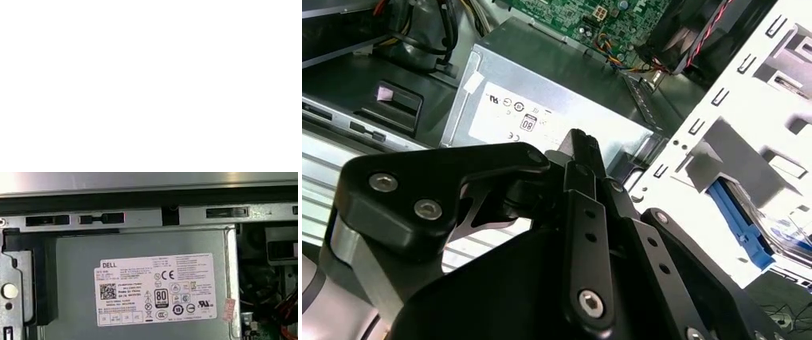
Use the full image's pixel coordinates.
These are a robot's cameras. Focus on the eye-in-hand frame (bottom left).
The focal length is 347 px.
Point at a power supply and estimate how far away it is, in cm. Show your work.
Pixel: (138, 293)
Edge pixels: (57, 296), (236, 286)
Size in the image = √((236 − 57)² + (296 − 286)²) = 179 px
Actual size ≈ 11.6 cm
Depth = focal length × actual size / size in the image = 347 × 11.6 / 179 = 22.5 cm
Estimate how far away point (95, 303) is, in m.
0.220
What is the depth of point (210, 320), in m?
0.222
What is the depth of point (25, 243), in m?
0.210
